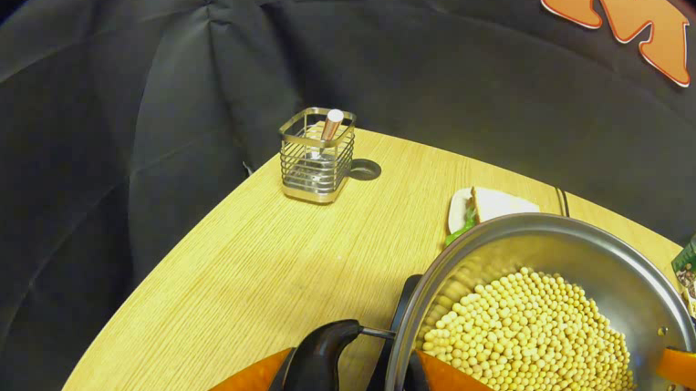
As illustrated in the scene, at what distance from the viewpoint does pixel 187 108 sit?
21.81 inches

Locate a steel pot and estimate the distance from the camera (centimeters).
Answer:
(586, 253), 17.6 centimeters

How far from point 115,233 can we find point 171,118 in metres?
0.317

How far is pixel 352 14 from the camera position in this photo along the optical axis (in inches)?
17.09

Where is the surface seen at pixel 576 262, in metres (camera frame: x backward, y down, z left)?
(-0.183, 0.057, -0.195)

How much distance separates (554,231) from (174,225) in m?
0.740

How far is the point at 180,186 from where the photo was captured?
23.87 inches

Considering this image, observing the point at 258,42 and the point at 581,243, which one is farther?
the point at 258,42

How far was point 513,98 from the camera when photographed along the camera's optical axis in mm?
407

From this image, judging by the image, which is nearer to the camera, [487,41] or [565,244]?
[565,244]

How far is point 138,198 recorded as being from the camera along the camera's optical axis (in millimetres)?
524

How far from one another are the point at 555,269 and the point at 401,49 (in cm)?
45.1

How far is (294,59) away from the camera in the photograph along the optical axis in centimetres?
55.6

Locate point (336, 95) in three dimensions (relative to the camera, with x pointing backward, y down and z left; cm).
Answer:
(-58.6, -24.5, 2.5)

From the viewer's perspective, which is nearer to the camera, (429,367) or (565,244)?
(429,367)

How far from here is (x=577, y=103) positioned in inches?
13.32

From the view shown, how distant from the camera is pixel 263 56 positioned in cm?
54.4

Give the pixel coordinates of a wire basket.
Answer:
(316,153)

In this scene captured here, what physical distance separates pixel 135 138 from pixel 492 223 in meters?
0.640
